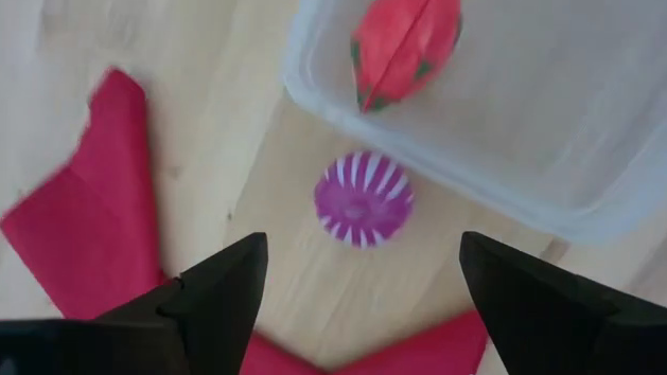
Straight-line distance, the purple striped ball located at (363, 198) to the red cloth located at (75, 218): 23 cm.
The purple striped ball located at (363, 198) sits 18 cm from the camera.
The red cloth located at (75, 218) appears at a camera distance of 26 cm.
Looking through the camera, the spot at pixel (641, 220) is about 19 cm away.
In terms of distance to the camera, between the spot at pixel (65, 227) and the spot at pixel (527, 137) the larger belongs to the spot at pixel (65, 227).
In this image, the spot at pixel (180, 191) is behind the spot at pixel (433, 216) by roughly 4 cm.
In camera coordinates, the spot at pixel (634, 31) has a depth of 17 cm.
